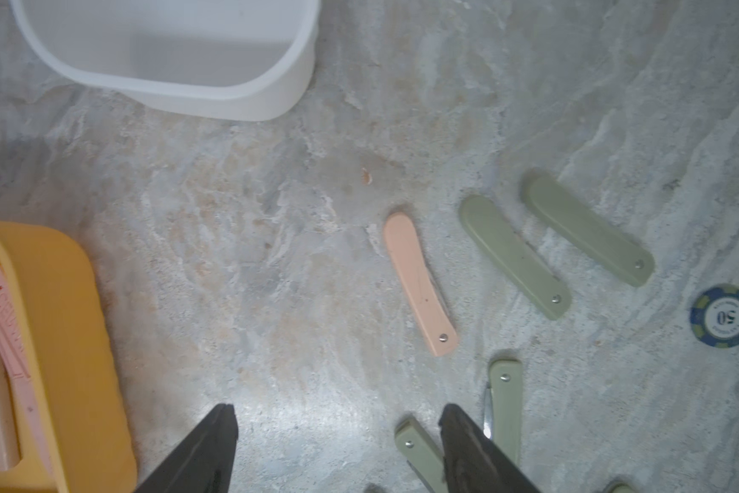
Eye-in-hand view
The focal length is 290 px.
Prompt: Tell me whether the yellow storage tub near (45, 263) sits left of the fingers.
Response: yes

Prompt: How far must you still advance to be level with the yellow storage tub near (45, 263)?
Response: roughly 9.8 cm

